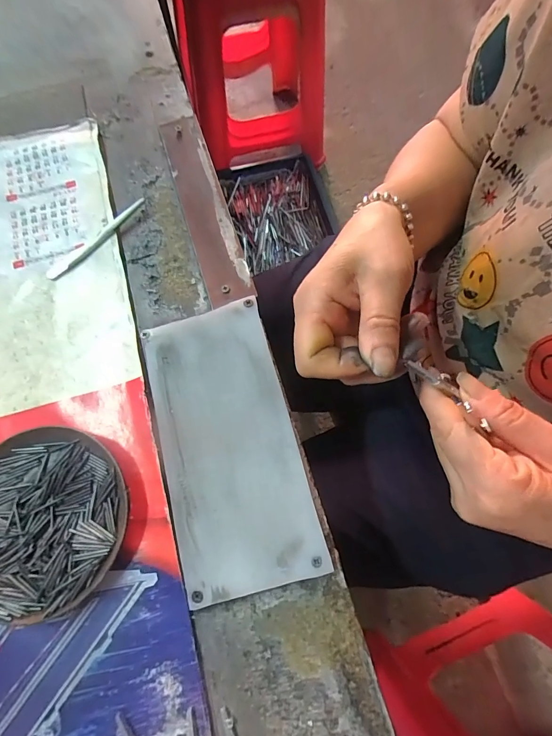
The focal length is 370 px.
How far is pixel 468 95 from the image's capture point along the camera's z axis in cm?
28.6

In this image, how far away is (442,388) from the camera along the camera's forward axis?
8.46 inches

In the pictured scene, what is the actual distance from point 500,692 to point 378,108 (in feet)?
5.408

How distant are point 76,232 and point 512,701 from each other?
43.82 inches

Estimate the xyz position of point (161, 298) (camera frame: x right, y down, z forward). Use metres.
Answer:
(-0.094, -0.057, 0.306)

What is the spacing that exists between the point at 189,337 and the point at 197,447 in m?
0.083

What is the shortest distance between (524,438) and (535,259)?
118 millimetres

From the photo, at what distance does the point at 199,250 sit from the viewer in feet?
1.034

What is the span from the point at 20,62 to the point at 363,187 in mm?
980

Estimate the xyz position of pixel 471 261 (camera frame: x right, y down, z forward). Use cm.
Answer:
(15.3, -8.3, 29.1)

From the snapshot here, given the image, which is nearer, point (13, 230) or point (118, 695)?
point (118, 695)

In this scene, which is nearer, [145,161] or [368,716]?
[368,716]

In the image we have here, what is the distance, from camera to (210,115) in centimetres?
107.5

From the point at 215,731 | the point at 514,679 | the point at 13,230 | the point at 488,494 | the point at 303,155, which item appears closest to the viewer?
the point at 488,494

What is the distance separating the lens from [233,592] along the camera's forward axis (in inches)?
9.22

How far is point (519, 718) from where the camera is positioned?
74.4 cm

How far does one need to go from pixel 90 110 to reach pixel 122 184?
0.105m

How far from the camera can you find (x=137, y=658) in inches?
9.08

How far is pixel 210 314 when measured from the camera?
0.290m

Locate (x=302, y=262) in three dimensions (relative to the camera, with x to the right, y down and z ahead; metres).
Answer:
(0.030, -0.119, 0.421)

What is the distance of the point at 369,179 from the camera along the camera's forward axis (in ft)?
3.883

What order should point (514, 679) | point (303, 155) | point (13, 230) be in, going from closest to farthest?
point (13, 230) → point (514, 679) → point (303, 155)

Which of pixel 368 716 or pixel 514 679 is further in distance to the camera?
pixel 514 679
